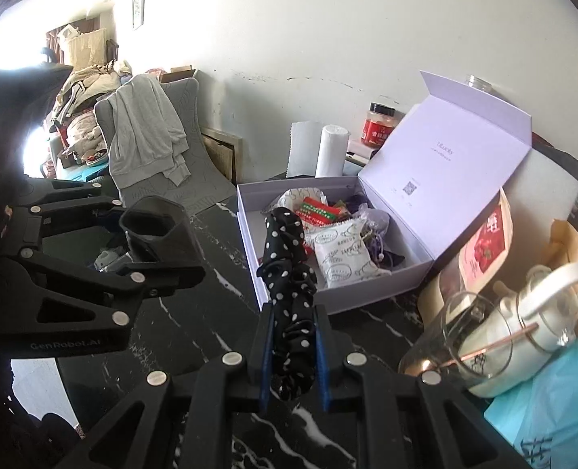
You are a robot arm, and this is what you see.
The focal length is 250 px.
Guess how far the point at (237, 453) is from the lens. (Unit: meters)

0.161 meters

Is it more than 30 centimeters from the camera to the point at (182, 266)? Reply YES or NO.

NO

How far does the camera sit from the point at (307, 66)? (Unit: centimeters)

61.4 centimeters

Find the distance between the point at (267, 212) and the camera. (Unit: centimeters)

41.7 centimeters

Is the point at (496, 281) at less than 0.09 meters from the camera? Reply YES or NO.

NO

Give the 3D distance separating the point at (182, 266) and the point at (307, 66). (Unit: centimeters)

71.7 centimeters

